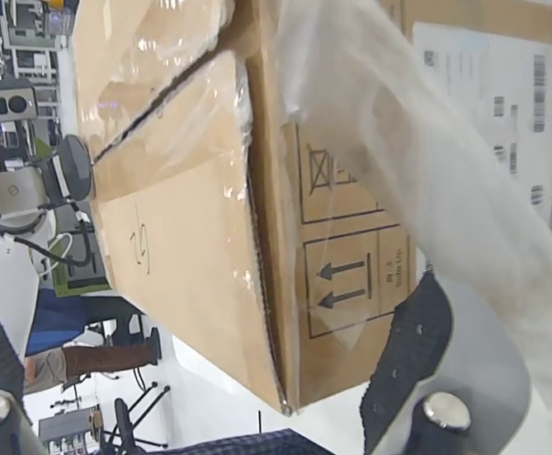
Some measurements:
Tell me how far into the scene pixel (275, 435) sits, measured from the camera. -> 78.9 cm from the camera.
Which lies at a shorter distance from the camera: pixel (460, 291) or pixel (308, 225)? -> Going with pixel (460, 291).
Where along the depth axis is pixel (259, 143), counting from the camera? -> Somewhere near 12.2 cm.
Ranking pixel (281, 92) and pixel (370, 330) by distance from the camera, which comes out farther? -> Looks like pixel (370, 330).
